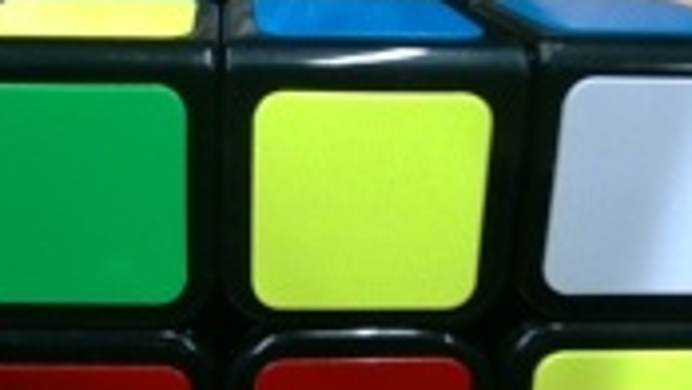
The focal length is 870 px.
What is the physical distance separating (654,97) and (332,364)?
3.2 centimetres

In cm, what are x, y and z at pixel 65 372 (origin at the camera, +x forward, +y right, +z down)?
(6.8, -2.3, 1.4)

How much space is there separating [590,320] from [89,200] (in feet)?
0.133

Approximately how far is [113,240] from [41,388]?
0.047 feet

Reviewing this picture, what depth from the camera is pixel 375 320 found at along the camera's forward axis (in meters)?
0.070

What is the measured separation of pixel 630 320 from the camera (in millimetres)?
73

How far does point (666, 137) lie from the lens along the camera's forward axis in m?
0.066

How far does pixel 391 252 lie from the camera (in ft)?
0.222

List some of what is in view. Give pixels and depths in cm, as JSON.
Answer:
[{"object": "puzzle cube", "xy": [359, 256], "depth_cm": 6.7}]

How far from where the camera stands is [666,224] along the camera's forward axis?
69 mm

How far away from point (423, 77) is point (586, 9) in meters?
0.019

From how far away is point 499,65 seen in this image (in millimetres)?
63

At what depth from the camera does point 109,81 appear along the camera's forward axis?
0.060 m

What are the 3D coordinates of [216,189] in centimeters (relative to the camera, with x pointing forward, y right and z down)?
(6.4, -1.0, 0.0)

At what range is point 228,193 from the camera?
0.064 meters
